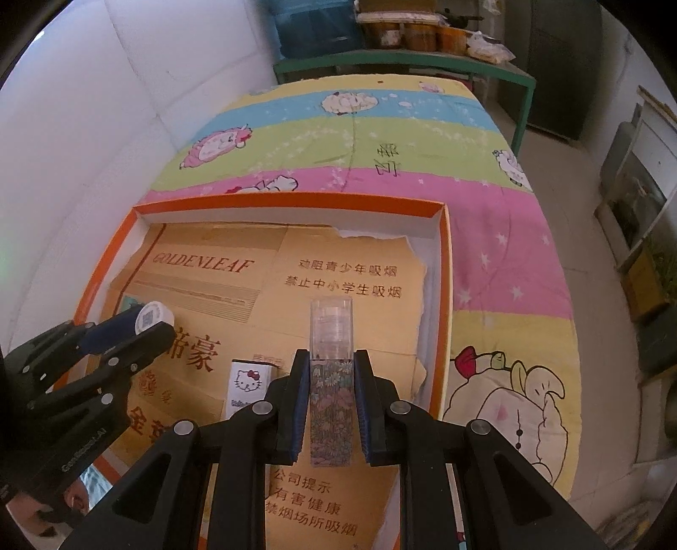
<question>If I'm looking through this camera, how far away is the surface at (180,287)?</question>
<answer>Seen from the camera, the surface at (180,287) lies at a depth of 181 mm.</answer>
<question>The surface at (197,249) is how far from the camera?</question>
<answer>The camera sees the surface at (197,249) at a depth of 200 mm.</answer>
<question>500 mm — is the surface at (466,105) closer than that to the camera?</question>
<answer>yes</answer>
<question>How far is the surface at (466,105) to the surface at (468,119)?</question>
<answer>In the real scene, the surface at (466,105) and the surface at (468,119) are separated by 63 mm, point to point.</answer>
